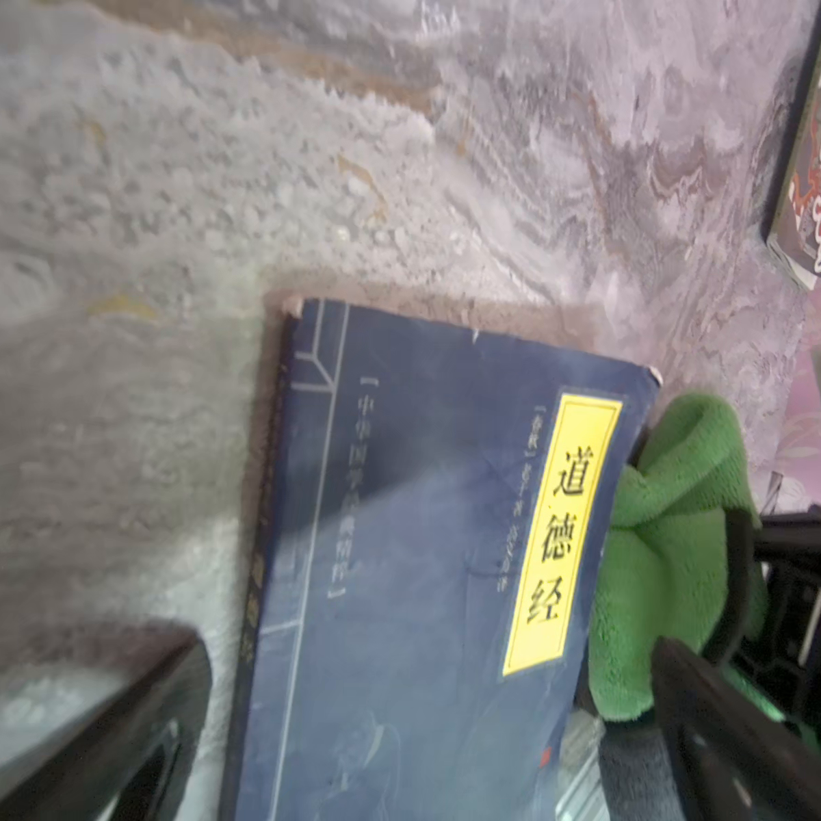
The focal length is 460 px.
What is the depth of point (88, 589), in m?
0.080
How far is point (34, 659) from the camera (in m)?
0.077
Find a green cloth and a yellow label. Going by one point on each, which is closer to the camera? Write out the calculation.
Green cloth: pixel (660, 594), depth: about 18.6 cm
Yellow label: pixel (587, 414), depth: about 15.4 cm
Comparison: 15.4 < 18.6
Answer: yellow label
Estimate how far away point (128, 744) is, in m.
0.072
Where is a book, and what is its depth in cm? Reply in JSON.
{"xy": [455, 446], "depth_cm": 12.3}
